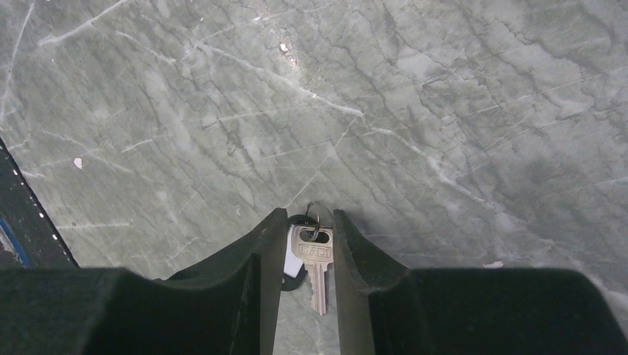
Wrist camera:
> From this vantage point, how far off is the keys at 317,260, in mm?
161 mm
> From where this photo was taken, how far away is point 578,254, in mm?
119 mm
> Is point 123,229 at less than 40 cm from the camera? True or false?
True
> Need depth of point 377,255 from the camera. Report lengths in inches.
4 in
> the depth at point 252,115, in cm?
16 cm
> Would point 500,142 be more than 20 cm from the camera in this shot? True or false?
False
